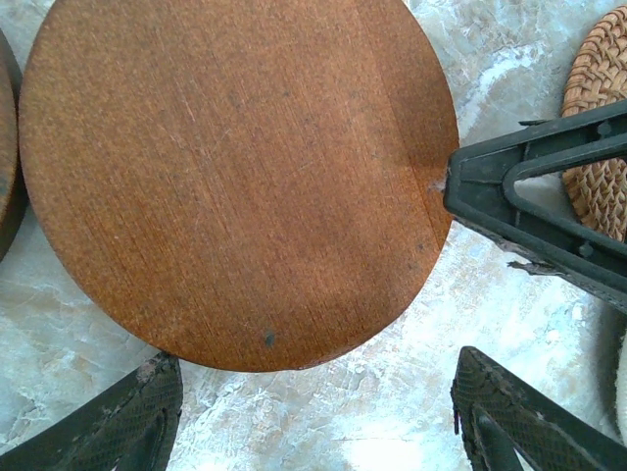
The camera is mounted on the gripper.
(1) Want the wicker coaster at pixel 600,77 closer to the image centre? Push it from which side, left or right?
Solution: Right.
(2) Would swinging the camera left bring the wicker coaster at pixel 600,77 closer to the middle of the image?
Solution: No.
